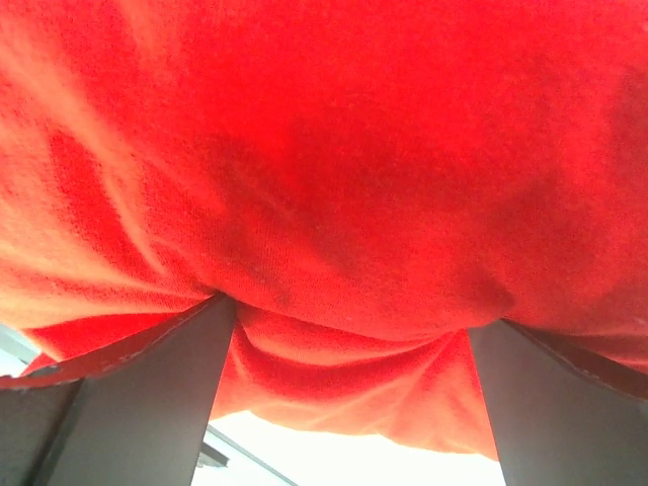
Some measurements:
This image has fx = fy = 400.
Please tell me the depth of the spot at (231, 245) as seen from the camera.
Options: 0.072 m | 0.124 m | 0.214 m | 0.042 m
0.124 m
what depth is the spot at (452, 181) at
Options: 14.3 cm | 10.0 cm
10.0 cm
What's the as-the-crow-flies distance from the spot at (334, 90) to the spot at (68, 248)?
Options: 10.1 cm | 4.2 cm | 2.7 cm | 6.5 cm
10.1 cm
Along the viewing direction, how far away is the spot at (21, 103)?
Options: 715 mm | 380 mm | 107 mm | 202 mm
107 mm
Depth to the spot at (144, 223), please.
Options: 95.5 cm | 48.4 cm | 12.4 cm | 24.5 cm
12.4 cm
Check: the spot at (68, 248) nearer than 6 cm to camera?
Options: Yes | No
No
